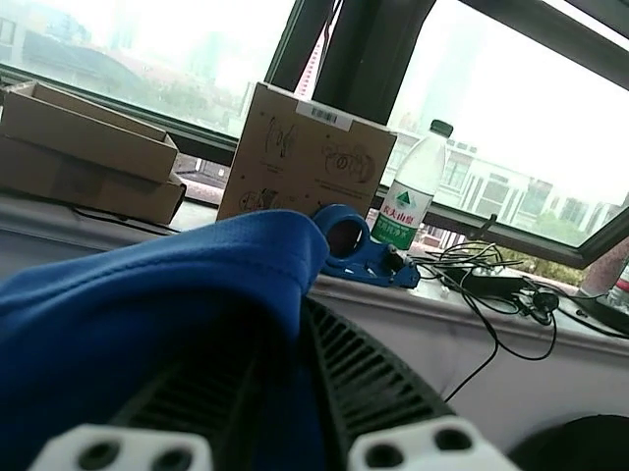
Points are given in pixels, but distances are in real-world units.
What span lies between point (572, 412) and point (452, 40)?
0.76m

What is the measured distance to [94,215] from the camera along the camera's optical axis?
49.0 centimetres

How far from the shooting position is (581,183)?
1188 mm

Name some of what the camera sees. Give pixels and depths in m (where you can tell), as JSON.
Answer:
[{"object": "cardboard box", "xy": [304, 156], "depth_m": 0.573}, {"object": "blue shirt", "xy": [148, 324]}, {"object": "plastic bottle", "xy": [407, 196], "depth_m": 0.672}]

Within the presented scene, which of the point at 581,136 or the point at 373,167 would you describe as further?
the point at 581,136

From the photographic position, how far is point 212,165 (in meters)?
0.91

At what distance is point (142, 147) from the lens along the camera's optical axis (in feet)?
1.60

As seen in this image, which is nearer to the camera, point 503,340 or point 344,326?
point 344,326

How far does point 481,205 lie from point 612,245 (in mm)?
484

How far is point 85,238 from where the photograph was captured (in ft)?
1.53

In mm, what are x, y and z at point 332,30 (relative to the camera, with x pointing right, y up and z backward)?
(12, 334, -724)

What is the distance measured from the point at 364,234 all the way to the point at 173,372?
1.702ft

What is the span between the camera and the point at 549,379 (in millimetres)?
743

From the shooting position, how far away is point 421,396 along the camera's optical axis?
8.9cm

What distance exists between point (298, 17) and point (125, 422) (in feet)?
2.52

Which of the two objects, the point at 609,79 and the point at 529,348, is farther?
the point at 609,79

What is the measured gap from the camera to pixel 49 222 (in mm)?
450

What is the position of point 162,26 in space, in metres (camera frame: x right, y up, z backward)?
(-0.298, 0.383, -0.815)
